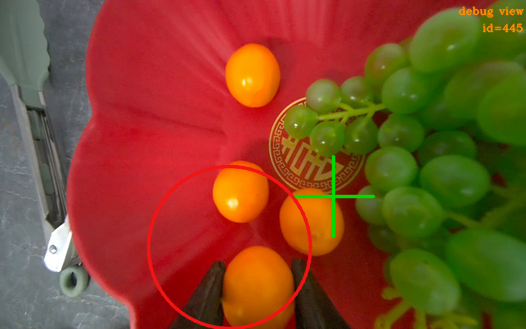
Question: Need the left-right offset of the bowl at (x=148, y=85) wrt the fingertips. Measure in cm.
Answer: Maybe 6.2 centimeters left.

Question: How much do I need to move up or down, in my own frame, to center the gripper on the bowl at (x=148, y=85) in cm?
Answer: Nudge it 7.7 centimeters up.

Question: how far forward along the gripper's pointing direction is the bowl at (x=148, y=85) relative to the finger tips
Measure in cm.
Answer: Around 5.5 centimeters to go.

